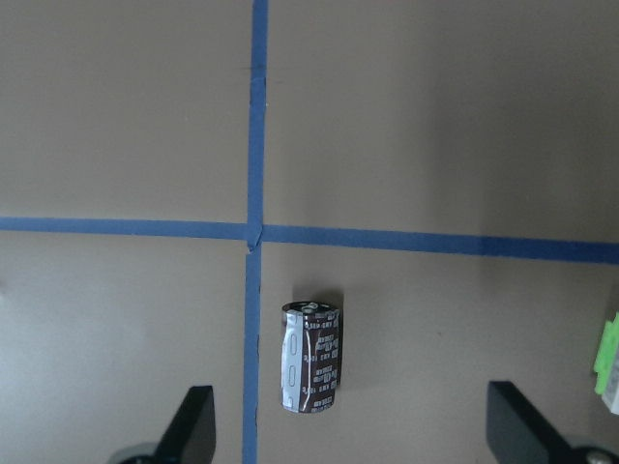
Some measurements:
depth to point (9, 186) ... 0.32 metres
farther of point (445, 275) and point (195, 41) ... point (195, 41)
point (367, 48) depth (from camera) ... 0.23 metres
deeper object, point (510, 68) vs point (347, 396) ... point (347, 396)
